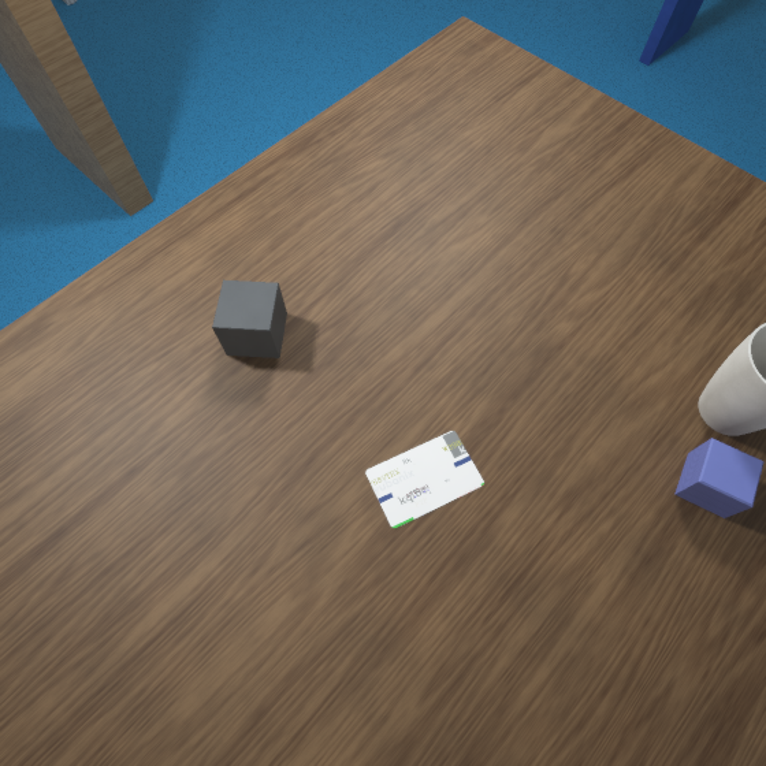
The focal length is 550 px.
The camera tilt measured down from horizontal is 64 deg.
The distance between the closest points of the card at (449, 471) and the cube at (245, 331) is 135 mm.
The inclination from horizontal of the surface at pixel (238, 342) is 90 deg.
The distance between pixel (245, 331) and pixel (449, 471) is 210 mm.
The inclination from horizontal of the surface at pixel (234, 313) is 0 deg.
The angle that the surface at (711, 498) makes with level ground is 90 deg.
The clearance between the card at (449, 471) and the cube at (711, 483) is 156 mm.
